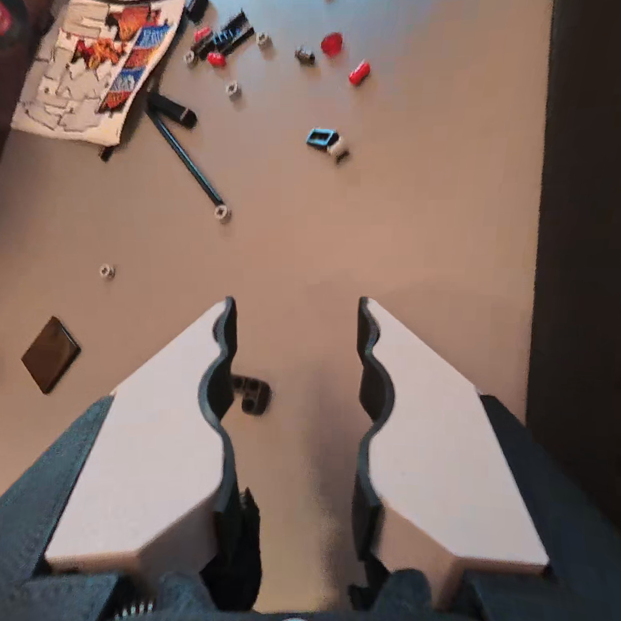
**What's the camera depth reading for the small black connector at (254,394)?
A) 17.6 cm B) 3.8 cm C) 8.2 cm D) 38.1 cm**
A)

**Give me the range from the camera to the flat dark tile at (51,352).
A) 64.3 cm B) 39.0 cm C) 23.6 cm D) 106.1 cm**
C)

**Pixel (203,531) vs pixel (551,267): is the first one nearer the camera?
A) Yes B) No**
A)

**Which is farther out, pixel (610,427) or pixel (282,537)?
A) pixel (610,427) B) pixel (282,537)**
B)

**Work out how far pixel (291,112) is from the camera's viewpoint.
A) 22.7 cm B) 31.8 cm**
A)

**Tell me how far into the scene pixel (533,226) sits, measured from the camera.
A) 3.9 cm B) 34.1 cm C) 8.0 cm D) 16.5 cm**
D)

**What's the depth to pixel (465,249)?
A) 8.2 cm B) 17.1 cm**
B)

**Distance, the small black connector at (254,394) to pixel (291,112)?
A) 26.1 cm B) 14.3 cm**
B)

